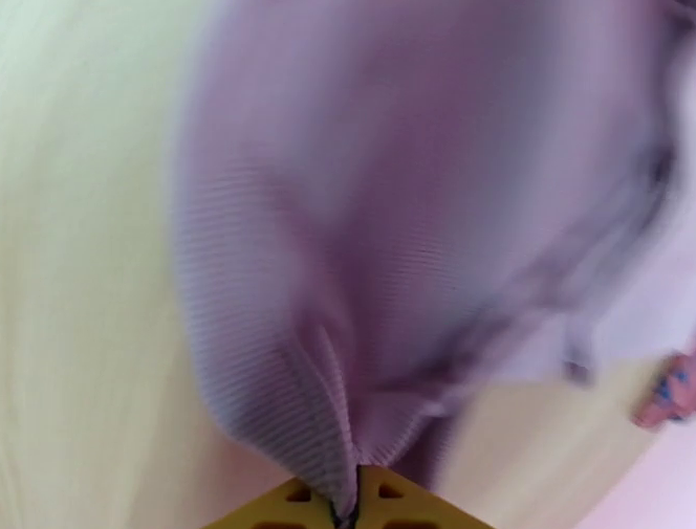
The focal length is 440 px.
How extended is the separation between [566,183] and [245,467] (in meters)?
0.149

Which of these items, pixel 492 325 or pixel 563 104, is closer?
pixel 563 104

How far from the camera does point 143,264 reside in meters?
0.096

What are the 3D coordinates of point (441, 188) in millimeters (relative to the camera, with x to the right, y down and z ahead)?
(25, -21, 116)

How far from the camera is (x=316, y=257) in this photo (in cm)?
11.0

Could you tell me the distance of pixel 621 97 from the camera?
12.7cm

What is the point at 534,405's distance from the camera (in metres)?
0.200

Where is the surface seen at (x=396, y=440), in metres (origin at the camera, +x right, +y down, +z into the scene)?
(0.018, 0.065, 0.155)

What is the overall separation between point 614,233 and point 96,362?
0.188m

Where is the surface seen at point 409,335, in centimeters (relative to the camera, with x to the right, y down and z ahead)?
(1.9, 2.2, 13.6)

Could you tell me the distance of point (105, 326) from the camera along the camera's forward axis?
0.099 m

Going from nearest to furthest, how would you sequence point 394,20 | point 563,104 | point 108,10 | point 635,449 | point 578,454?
point 108,10 → point 394,20 → point 563,104 → point 578,454 → point 635,449

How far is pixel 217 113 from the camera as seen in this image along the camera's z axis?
8.6cm

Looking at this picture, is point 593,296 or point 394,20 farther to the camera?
point 593,296

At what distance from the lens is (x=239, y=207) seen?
9.7cm

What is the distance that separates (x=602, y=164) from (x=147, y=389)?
0.167 m

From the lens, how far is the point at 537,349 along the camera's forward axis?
6.45 inches

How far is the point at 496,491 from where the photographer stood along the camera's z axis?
244 mm

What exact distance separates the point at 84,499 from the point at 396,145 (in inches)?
6.42

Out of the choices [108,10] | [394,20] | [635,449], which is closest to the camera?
[108,10]

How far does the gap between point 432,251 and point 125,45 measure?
0.096 meters

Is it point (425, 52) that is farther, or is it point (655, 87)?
point (655, 87)

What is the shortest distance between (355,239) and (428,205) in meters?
0.022
